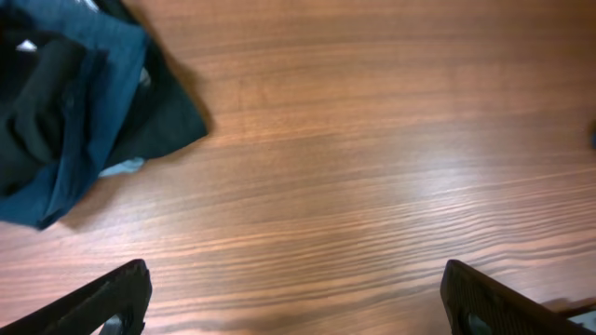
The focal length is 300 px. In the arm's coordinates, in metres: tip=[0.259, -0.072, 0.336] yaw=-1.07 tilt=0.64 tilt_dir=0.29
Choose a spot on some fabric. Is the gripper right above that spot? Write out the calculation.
Fabric: pixel (100, 93)
Where the gripper would land: (259, 231)
Offset right in the image ~ -0.186 m
Offset up in the image ~ 0.154 m
Image right, in the arm's axes = (cos(yaw), sin(yaw)) = (cos(-1.07), sin(-1.07)) = (0.480, -0.877)
Image up, in the arm's axes = (-sin(yaw), cos(yaw)) = (0.877, 0.480)
Move = offset right * image right + offset up * image up = -0.186 * (0.480, -0.877) + 0.154 * (0.877, 0.480) = (0.046, 0.237) m
Target = tip + move = (0.259, -0.072) + (0.046, 0.237) = (0.305, 0.165) m
Distance to move = sqrt(0.046**2 + 0.237**2) = 0.241 m
Lined up (within 0.02 m)? 0.241 >= 0.02, so no
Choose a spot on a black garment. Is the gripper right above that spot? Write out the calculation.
Black garment: pixel (38, 68)
Where the gripper would land: (259, 231)
Offset right in the image ~ -0.216 m
Offset up in the image ~ 0.155 m
Image right, in the arm's axes = (cos(yaw), sin(yaw)) = (cos(-1.07), sin(-1.07)) = (0.480, -0.877)
Image up, in the arm's axes = (-sin(yaw), cos(yaw)) = (0.877, 0.480)
Move = offset right * image right + offset up * image up = -0.216 * (0.480, -0.877) + 0.155 * (0.877, 0.480) = (0.032, 0.264) m
Target = tip + move = (0.259, -0.072) + (0.032, 0.264) = (0.291, 0.192) m
Distance to move = sqrt(0.032**2 + 0.264**2) = 0.266 m
Lined up (within 0.02 m)? 0.266 >= 0.02, so no
